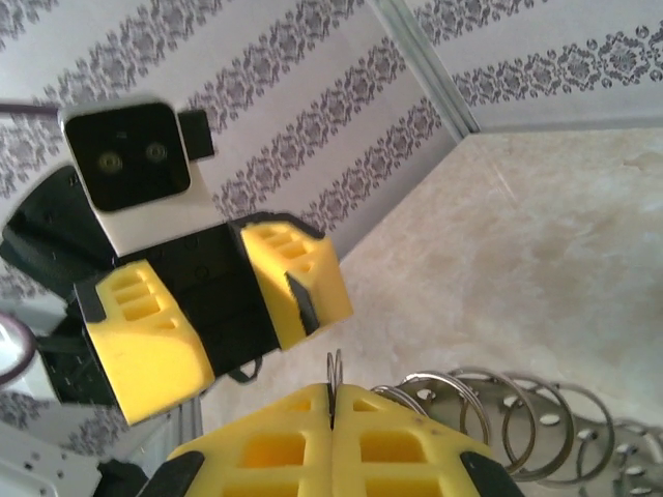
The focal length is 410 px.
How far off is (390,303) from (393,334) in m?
0.061

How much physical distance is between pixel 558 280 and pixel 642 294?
7.6 centimetres

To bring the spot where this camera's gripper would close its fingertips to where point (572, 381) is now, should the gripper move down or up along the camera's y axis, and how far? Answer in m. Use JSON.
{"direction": "down", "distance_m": 0.070}

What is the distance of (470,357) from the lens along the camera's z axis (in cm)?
41.4

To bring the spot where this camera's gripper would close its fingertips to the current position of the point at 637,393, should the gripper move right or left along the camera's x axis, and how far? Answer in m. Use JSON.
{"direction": "right", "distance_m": 0.223}

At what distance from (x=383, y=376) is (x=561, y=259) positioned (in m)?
0.233

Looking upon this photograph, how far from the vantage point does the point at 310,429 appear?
0.071 meters

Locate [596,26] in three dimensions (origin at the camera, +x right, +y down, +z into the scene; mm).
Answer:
(316, -271, 482)

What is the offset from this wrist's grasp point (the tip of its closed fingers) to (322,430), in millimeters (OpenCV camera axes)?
(-2, -5, -23)

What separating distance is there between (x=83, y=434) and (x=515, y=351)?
73.4cm

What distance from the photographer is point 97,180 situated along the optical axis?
0.163 m

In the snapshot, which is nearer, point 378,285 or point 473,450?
point 473,450

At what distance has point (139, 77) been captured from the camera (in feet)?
2.037

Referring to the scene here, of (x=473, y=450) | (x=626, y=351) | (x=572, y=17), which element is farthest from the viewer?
(x=572, y=17)

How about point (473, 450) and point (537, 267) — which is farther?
point (537, 267)

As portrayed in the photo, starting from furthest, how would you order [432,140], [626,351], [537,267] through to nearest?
[432,140], [537,267], [626,351]

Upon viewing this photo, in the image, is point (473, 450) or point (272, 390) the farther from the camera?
point (272, 390)

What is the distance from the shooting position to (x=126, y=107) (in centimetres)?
16.0

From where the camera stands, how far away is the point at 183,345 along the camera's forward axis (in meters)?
0.111

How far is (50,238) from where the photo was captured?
0.223 m

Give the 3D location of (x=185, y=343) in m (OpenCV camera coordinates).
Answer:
(-0.040, 0.025, 0.110)

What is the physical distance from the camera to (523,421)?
0.318 m

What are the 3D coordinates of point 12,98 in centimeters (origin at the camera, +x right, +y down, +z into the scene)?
(-45.4, -21.9, 57.4)

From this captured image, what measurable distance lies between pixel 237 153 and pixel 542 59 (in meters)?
0.489

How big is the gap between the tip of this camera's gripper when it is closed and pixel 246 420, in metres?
0.026

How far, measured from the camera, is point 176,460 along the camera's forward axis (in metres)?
0.061

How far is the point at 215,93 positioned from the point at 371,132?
0.942ft
